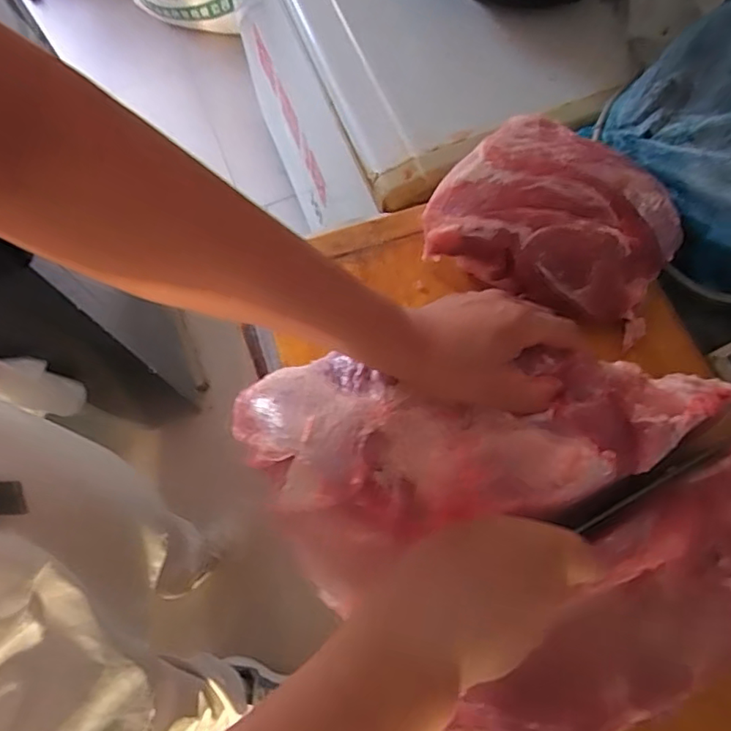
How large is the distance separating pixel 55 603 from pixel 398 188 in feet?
1.747

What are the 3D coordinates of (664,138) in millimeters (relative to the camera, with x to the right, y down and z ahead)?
(282, -215, 527)

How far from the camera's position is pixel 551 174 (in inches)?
18.98

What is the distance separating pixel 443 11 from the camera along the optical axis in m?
0.725

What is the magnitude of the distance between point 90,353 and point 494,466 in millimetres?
962

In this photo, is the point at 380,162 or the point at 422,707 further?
the point at 380,162

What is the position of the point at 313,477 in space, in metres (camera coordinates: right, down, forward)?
(-0.035, 0.076, 0.378)

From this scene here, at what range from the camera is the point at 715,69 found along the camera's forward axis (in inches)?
19.58

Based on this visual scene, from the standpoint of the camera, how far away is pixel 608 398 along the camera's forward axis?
42.7 centimetres

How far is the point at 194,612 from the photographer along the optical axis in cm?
131.8

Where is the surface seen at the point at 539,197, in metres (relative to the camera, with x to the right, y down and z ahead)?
(0.148, -0.143, 0.475)

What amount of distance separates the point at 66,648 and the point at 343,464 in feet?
1.274

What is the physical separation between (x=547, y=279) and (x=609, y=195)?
0.091 meters

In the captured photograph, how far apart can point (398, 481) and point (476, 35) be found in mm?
621

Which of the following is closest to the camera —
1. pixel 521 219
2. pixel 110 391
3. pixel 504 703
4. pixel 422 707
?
pixel 422 707

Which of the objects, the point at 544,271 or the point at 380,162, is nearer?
the point at 544,271

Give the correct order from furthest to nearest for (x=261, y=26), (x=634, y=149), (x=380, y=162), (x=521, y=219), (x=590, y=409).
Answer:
(x=261, y=26) > (x=380, y=162) > (x=634, y=149) > (x=521, y=219) > (x=590, y=409)

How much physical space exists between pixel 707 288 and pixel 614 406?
0.620ft

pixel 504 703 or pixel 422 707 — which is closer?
pixel 422 707

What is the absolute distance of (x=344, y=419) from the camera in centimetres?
39.5

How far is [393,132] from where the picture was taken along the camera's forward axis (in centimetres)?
61.2

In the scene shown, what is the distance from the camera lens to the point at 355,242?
0.555 meters

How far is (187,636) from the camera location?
130.0cm
